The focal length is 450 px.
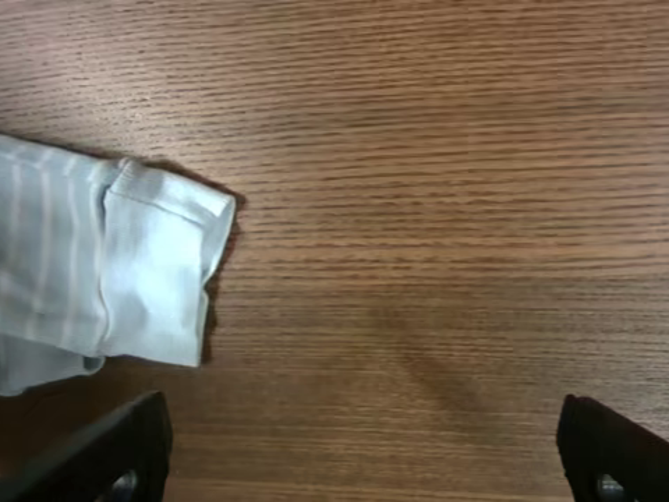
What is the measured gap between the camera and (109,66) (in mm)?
162

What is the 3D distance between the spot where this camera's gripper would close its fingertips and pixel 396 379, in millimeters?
69

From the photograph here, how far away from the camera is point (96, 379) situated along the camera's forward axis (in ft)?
0.61

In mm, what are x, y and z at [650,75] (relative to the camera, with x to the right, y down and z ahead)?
(96, -53, 128)

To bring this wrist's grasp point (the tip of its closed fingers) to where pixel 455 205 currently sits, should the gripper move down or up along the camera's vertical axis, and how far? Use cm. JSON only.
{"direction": "up", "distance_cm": 4.9}

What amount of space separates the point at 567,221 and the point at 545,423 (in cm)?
7.2

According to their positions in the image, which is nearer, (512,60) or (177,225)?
(512,60)

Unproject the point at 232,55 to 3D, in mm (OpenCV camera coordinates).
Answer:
(-33, -65, 152)

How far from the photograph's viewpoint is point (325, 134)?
0.15 meters

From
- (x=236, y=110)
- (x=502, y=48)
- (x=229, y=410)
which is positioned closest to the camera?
(x=502, y=48)

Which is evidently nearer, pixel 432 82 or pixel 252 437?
pixel 432 82

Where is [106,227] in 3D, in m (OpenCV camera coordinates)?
(-0.082, -0.008, 0.171)

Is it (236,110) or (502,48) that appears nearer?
(502,48)

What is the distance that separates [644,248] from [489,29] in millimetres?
85

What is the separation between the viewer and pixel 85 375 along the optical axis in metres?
0.19

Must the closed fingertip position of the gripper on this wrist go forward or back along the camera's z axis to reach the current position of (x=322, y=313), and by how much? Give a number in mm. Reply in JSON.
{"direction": "forward", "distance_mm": 68}

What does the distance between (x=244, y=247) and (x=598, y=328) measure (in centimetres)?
12.5

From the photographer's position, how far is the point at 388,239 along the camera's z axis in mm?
153

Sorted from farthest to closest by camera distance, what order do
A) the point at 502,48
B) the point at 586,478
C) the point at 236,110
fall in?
the point at 236,110 > the point at 502,48 > the point at 586,478

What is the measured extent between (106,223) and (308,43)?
0.316ft

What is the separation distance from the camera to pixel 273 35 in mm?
148

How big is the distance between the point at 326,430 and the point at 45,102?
6.14 inches

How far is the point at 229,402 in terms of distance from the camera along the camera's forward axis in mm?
177

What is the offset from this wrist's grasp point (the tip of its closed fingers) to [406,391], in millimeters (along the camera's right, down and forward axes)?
(18, 16, 67)

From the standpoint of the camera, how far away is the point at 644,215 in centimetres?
13.5

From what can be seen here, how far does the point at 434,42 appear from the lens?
0.455 feet

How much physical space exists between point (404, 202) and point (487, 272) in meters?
0.04
